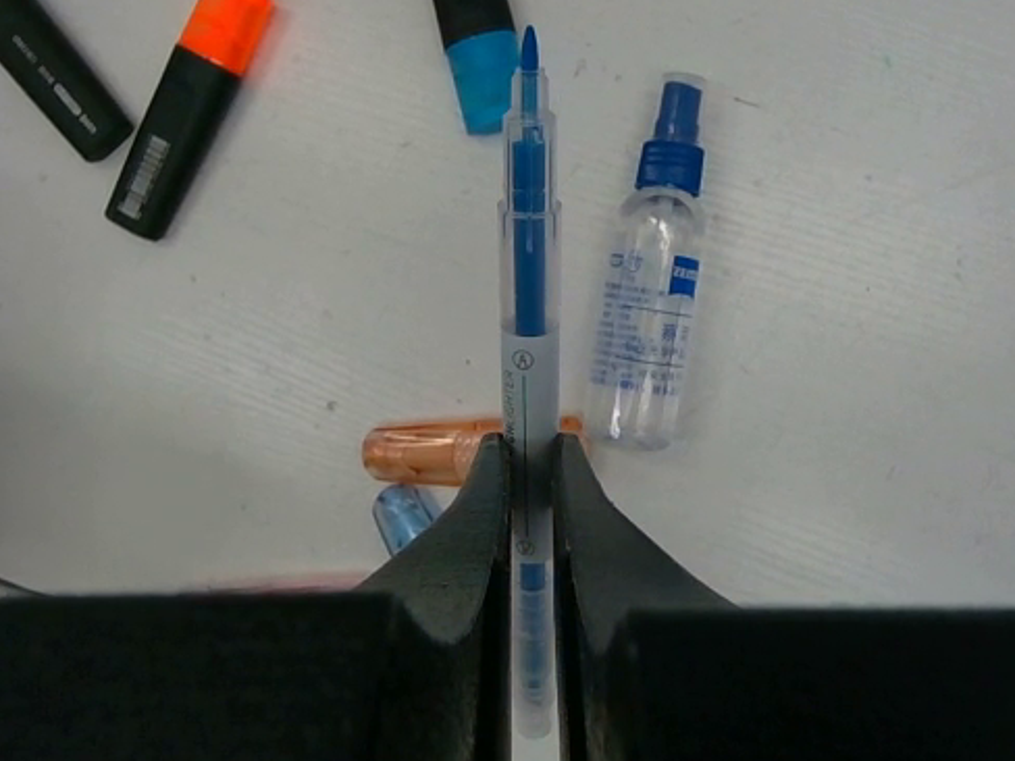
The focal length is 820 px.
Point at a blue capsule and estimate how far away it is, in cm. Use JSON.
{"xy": [404, 514], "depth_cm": 30.7}
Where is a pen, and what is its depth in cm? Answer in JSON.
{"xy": [527, 240], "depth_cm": 12.6}
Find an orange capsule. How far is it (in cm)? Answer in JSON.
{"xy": [429, 448], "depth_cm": 30.6}
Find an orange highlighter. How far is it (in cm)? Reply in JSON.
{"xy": [190, 100], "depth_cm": 30.7}
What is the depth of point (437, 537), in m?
0.097
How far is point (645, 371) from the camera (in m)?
0.280
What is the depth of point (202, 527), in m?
0.324
